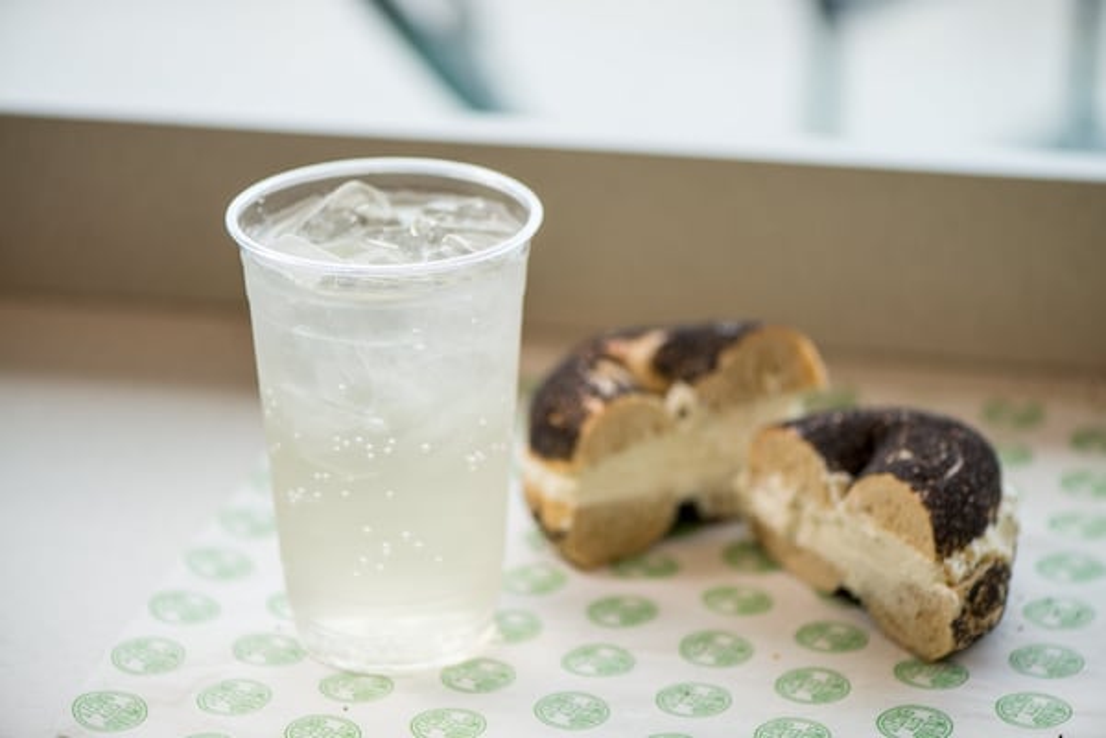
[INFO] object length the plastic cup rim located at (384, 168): 9.6 centimeters
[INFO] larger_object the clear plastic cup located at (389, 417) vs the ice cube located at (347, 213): the clear plastic cup
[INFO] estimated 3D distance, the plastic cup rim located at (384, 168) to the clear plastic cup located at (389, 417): 8.9 centimeters
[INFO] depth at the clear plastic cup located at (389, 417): 69.7 centimeters
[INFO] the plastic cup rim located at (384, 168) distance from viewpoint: 74.5 centimeters
